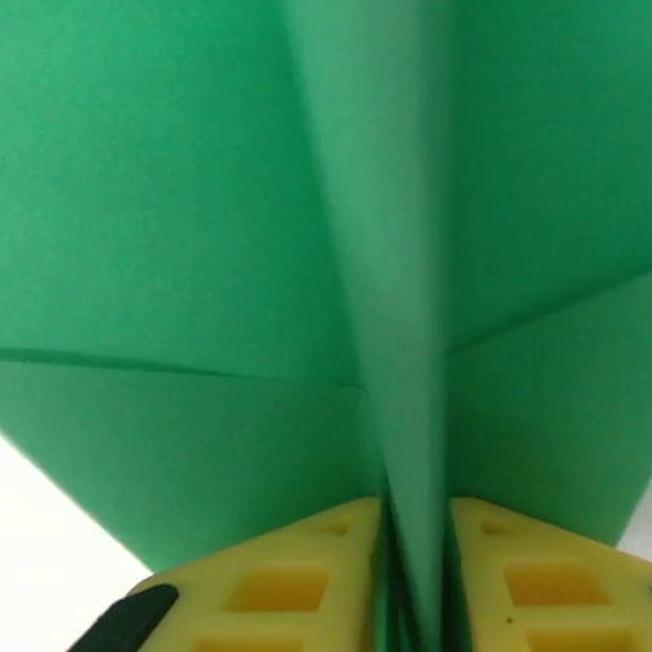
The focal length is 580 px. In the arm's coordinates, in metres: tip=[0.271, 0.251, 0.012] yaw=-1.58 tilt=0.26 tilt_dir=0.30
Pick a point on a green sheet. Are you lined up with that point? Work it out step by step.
Green sheet: at (312, 224)
Where the gripper would land: (418, 524)
Error right in the picture ≈ -0.015 m
Error up in the picture ≈ 0.048 m
Picture right, in the arm's axes = (cos(yaw), sin(yaw)) = (cos(-1.58), sin(-1.58)) = (-0.009, -1.000)
Picture up, in the arm's axes = (-sin(yaw), cos(yaw)) = (1.000, -0.009)
Move = error right × picture right + error up × picture up = -0.015 × (-0.009, -1.000) + 0.048 × (1.000, -0.009) = (0.048, 0.015) m
Goal = tip + move = (0.271, 0.251) + (0.048, 0.015) = (0.319, 0.266) m
Distance to move = √(0.048² + 0.015²) = 0.050 m
Lined up (within 0.02 m)? 0.050 ≥ 0.02, so no
